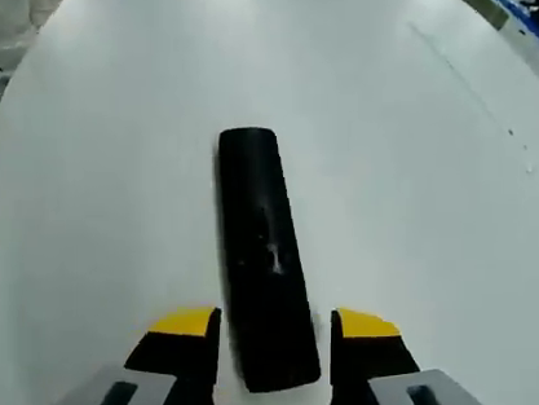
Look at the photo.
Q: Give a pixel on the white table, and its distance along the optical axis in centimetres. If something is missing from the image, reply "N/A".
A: (438, 170), 20.1 cm
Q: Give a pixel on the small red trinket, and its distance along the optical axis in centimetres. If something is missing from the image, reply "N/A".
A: N/A
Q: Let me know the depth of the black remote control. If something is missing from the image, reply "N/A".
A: approx. 13.4 cm
